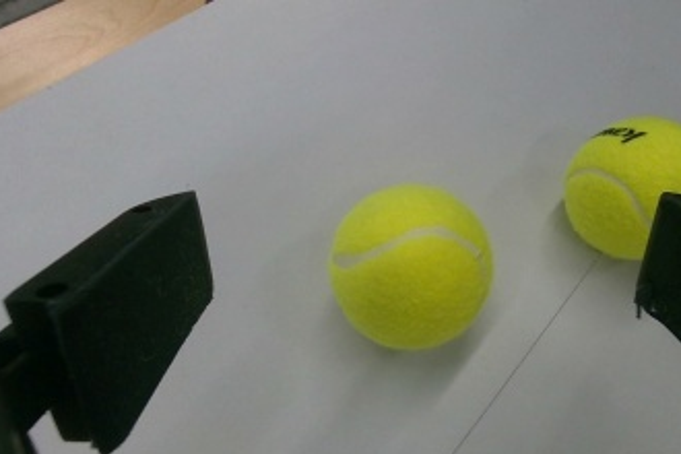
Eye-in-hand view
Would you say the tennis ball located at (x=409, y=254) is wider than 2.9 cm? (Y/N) Y.
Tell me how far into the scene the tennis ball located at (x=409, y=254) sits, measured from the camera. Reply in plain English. I'd estimate 15.4 cm.
